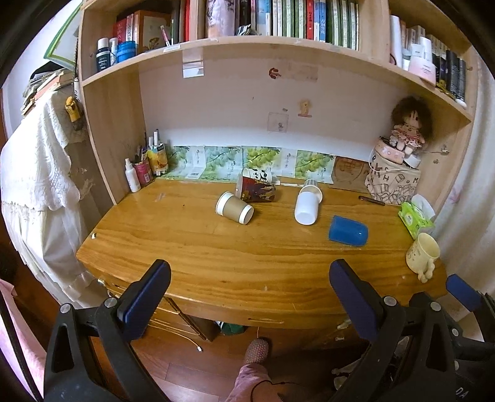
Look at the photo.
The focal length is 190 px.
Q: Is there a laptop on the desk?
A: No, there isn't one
Q: Could a parallel gripper set to 10cm close around the white cup at (307, 206)?
A: yes
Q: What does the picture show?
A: A wooden desk with several cups scattered on it, shelves of books above, a doll on the right, and black gripper fingers at the bottom.
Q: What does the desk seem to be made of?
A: Light brown wood
